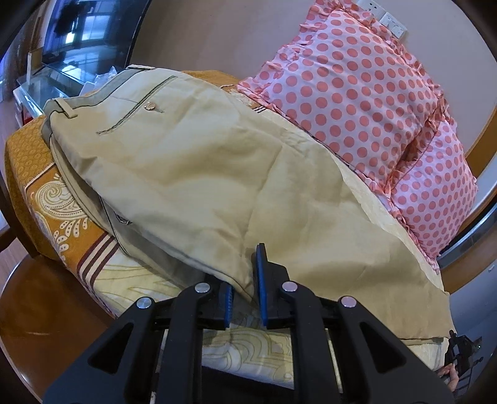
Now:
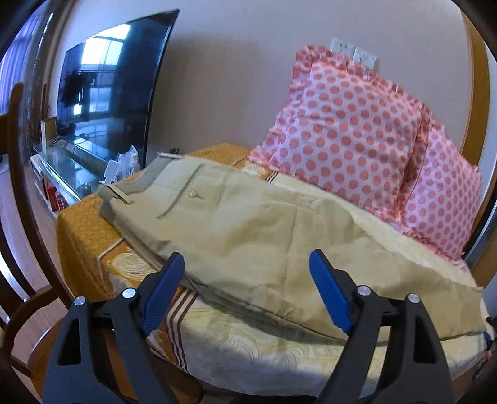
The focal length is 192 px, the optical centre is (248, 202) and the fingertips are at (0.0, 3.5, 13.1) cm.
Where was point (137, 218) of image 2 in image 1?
[71, 133]
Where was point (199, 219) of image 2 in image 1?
[149, 136]
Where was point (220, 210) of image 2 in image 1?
[179, 128]
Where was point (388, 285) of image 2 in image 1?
[374, 263]
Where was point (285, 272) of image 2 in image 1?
[247, 222]
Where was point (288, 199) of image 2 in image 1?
[273, 132]
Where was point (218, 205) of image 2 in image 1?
[179, 122]
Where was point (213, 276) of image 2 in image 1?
[142, 207]
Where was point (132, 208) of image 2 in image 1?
[70, 122]
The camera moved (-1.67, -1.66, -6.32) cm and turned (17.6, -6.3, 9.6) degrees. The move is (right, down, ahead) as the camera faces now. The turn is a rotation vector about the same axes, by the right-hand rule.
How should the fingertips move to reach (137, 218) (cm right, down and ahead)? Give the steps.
Same point in image 1: (71, 133)
Lens distortion: too large to triangulate
Estimated depth ≈ 18.5 cm
Right of the camera ≈ -12.2 cm
Down from the camera ≈ 1.8 cm
From the fingertips = (right, down, depth) - fingertips = (-12.2, 1.8, 18.5) - (0.0, 3.5, 13.1) = (-12.2, -1.7, 5.4) cm
Would closing now pinch that exact spot? no
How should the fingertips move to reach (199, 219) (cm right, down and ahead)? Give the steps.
Same point in image 1: (149, 136)
Lens distortion: too large to triangulate
Estimated depth ≈ 22.8 cm
Right of the camera = (x - centre x) · depth / focal length = (199 - 248) · 22.8 / 192 = -5.8 cm
Down from the camera = (y - centre y) · depth / focal length = (219 - 202) · 22.8 / 192 = 2.0 cm
From the fingertips = (right, down, depth) - fingertips = (-5.8, 2.0, 22.8) - (0.0, 3.5, 13.1) = (-5.8, -1.5, 9.7) cm
Would closing now pinch that exact spot? no
